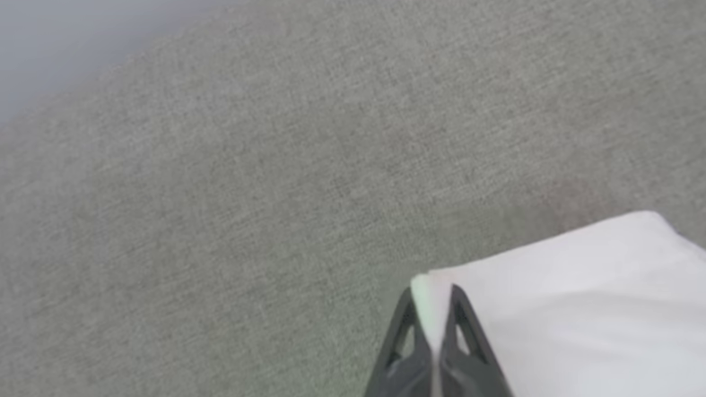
- How far are the spot at pixel (117,168) and the spot at pixel (431,236) from each other?
(a) 12.8 cm
(b) 6.7 cm
- (a) 12.8 cm
- How far are the spot at pixel (209,188) and the spot at pixel (370,59) from each other?
(a) 8.1 cm
(b) 11.9 cm
- (a) 8.1 cm
- How far are the spot at pixel (509,175) and the spot at pixel (91,220) from each other?
(a) 29.2 cm
(b) 16.5 cm
- (b) 16.5 cm
- Let me know the depth of the spot at pixel (117,168).
(a) 19.3 cm
(b) 13.3 cm
(c) 6.3 cm
(d) 9.1 cm
- (a) 19.3 cm
- In terms of depth, which comes first from the camera: the spot at pixel (509,175) or the spot at pixel (288,16)?
(a) the spot at pixel (288,16)
(b) the spot at pixel (509,175)
- (b) the spot at pixel (509,175)
- Which of these two is further from the camera: the spot at pixel (91,220), the spot at pixel (431,236)?
(a) the spot at pixel (91,220)
(b) the spot at pixel (431,236)
- (a) the spot at pixel (91,220)
